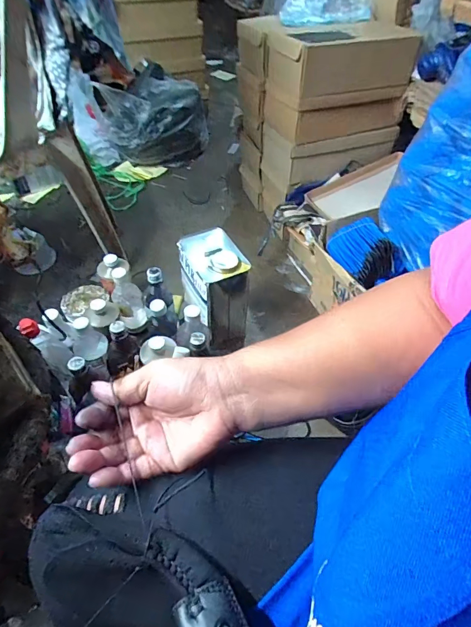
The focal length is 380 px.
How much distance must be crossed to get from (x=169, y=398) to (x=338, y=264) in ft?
1.927

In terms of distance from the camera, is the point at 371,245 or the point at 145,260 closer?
the point at 371,245

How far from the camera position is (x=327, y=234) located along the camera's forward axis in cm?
86.7

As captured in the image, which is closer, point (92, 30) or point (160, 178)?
point (92, 30)

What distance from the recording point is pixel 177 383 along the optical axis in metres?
0.284

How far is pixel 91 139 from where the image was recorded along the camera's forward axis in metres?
1.378

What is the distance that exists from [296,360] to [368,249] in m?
0.545

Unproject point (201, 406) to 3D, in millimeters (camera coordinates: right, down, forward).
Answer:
(-26, 70, 283)

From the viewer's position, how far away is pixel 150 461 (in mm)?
293

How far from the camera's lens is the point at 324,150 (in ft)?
3.216

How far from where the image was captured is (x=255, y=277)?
3.436 ft

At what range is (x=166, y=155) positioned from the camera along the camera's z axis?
1429mm

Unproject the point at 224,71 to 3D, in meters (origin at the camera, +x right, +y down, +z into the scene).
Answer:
(-0.059, -1.308, 2.038)

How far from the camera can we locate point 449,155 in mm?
653

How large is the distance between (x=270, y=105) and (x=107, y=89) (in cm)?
63.7

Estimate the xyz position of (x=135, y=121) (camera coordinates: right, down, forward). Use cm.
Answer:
(-34.9, -67.2, 131.9)

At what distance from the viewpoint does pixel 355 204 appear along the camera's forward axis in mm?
1099

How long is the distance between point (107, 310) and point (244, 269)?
0.296 metres

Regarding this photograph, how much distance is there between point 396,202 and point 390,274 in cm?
14.6

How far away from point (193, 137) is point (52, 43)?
0.774 m

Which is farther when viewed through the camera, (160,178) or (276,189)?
(160,178)

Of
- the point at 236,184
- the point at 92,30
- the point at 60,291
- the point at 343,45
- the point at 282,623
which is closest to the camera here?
the point at 282,623

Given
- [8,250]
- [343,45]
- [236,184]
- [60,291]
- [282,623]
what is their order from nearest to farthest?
[282,623], [8,250], [343,45], [60,291], [236,184]
